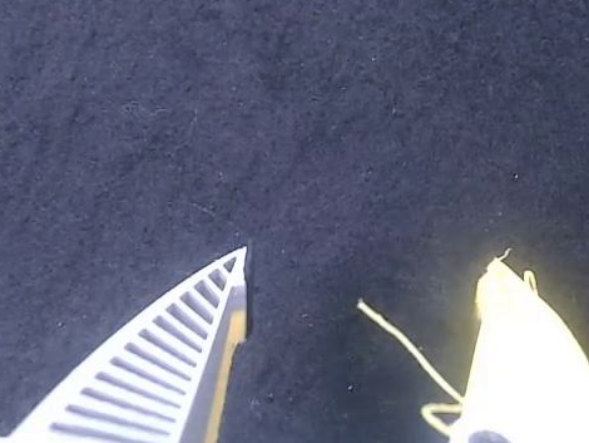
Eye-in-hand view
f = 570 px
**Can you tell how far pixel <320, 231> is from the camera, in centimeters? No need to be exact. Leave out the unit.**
17

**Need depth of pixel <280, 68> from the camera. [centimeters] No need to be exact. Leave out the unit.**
18

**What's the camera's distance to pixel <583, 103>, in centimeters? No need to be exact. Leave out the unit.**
17

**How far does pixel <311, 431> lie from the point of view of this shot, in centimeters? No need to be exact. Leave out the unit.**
16

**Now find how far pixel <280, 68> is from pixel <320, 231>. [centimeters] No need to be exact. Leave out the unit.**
5

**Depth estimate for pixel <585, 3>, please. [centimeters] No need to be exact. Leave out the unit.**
18

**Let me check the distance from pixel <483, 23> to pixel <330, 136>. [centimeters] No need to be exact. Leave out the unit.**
6

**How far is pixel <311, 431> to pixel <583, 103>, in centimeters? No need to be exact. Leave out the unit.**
13

